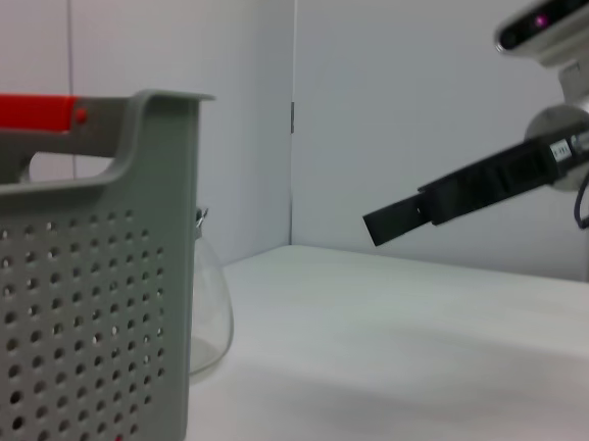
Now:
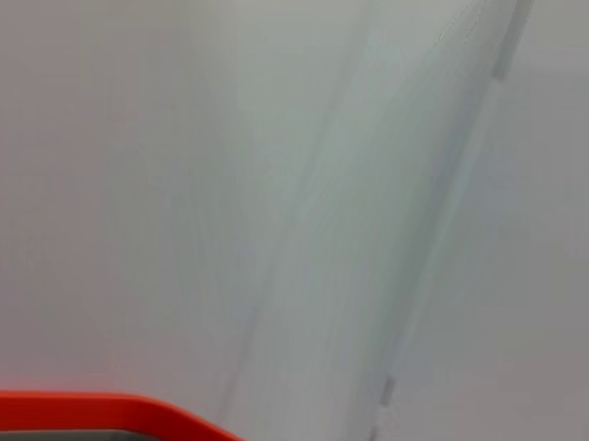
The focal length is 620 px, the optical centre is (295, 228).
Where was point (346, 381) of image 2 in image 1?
[229, 103]
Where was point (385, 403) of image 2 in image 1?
[289, 130]
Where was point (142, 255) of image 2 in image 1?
out of view
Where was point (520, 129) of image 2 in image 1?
out of view
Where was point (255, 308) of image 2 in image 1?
[63, 8]
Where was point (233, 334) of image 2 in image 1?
[44, 37]
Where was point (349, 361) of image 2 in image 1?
[224, 81]
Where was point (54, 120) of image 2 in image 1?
out of view
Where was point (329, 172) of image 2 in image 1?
out of view
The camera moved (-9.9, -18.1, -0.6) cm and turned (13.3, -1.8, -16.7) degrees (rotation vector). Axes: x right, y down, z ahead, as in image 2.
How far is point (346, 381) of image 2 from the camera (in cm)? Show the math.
In image 1: (229, 103)
Lens distortion: small
With the camera's turn undone = (229, 103) rotated by (-13.3, 1.8, 16.7) degrees = (267, 236)
Parallax in y = 236 - 381 = -145 px
Pixels from centre = 236 - 228 = 8 px
Depth = (focal length × move down - pixels from centre × move ahead) / parallax = (620 × (-18.1) - 8 × (-0.6)) / (-145) = (-11222 - (-4.8)) / (-145) = -11217.2 / (-145) = 77.4 cm
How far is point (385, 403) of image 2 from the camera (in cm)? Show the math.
In image 1: (289, 130)
Lens distortion: small
With the camera's turn undone = (289, 130) rotated by (-13.3, 1.8, 16.7) degrees = (316, 278)
Parallax in y = 278 - 403 = -125 px
Pixels from centre = 278 - 228 = 50 px
Depth = (focal length × move down - pixels from centre × move ahead) / parallax = (620 × (-18.1) - 50 × (-0.6)) / (-125) = (-11222 - (-30)) / (-125) = -11192 / (-125) = 89.5 cm
